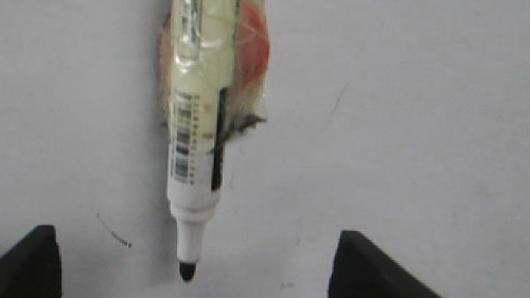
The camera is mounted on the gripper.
fingertip offset to the white marker at column 205, row 10	2 millimetres right, 52 millimetres up and 25 millimetres forward
